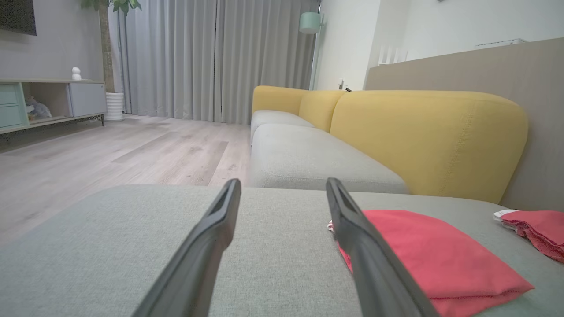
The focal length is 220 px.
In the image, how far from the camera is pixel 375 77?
1705 mm

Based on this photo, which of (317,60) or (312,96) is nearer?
(312,96)

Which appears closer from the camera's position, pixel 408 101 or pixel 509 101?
pixel 509 101

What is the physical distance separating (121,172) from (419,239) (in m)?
1.60

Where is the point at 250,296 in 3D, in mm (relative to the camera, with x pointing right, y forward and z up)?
(-33, 221, -134)

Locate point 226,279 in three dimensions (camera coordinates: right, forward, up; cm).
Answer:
(-6.2, 23.7, -12.5)

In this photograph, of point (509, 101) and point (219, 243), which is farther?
point (509, 101)

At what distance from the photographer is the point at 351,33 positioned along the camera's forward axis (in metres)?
2.17

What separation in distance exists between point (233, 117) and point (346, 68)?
81.39 inches

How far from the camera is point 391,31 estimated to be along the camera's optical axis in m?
1.73

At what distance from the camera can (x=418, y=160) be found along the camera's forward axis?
0.80 m

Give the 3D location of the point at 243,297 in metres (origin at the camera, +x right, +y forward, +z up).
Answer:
(-0.041, 0.219, -0.134)

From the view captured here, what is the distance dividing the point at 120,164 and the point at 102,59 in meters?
2.15

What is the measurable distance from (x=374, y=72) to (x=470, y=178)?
4.340 ft

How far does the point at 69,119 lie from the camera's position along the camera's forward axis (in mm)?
1913

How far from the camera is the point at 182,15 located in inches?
121.18

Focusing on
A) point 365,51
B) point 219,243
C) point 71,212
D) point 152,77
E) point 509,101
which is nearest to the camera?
point 219,243

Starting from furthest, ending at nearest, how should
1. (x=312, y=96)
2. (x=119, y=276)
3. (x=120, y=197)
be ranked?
(x=312, y=96), (x=120, y=197), (x=119, y=276)

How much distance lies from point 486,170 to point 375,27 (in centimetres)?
154.7

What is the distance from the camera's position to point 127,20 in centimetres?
298.9

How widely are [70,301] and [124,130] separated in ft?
8.87

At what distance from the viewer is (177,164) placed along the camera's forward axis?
1.57 m

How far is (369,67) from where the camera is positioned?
5.964 feet
